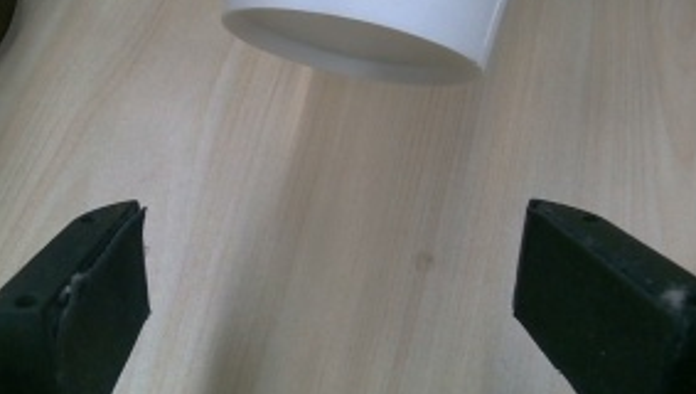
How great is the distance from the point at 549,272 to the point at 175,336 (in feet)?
0.333

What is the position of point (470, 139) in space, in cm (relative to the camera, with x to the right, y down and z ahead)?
(4.0, -1.9, 18.5)

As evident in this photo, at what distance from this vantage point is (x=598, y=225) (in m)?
0.090

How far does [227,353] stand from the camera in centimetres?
14.7

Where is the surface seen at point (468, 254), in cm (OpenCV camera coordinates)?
(3.6, 1.8, 17.0)

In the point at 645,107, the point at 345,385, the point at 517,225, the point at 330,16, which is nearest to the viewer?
the point at 330,16

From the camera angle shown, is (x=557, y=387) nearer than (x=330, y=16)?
No

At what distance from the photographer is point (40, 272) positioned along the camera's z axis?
0.224 ft

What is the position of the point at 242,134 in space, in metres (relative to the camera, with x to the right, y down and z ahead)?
(-0.035, -0.020, 0.171)

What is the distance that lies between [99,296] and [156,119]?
105 millimetres

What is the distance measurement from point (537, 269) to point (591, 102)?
0.124m

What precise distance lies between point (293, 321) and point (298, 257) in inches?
0.75

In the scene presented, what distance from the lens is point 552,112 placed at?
194 mm

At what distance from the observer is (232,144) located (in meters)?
0.169

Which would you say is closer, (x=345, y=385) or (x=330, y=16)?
(x=330, y=16)

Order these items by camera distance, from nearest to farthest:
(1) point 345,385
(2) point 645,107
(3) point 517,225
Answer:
(1) point 345,385, (3) point 517,225, (2) point 645,107

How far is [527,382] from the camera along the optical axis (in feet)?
0.523

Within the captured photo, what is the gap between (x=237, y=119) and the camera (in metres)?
0.172

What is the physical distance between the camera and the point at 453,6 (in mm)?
93

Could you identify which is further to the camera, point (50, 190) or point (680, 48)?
point (680, 48)

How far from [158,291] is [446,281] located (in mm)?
86

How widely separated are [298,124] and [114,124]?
0.060 m

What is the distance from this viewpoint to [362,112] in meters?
0.181
